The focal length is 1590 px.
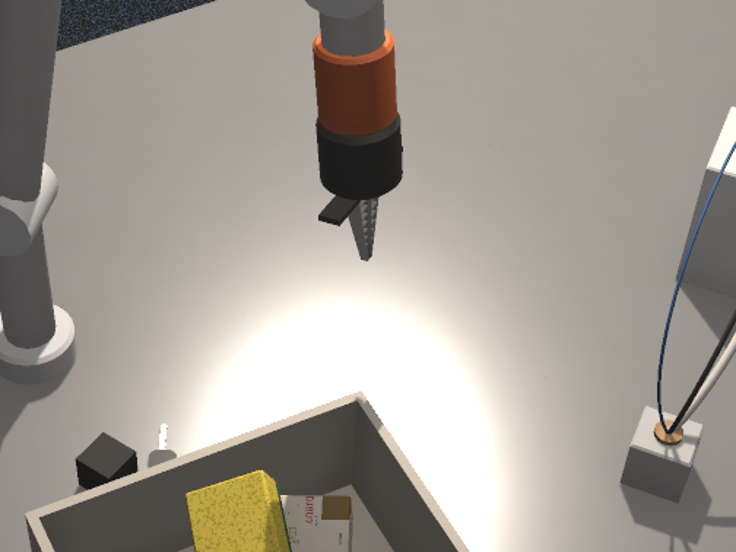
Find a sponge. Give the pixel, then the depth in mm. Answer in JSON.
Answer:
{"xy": [243, 549], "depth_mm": 1202}

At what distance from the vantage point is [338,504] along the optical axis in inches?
50.00

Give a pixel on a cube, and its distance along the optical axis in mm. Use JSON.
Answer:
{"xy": [105, 462], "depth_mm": 1380}

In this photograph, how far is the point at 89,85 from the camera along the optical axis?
1.80 meters

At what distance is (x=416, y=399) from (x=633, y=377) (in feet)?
0.70

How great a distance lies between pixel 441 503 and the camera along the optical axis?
1.42 m

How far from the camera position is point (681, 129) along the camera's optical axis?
1800mm

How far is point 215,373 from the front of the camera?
1509mm

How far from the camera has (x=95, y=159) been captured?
171.5cm

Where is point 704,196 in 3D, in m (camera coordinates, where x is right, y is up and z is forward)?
(0.324, 0.076, 1.544)

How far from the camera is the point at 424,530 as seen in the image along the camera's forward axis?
4.227 feet

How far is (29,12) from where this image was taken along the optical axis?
3.905 feet

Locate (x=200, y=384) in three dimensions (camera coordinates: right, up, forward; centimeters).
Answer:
(-15.8, -10.3, 149.8)

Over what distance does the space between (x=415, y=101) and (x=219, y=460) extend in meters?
0.64
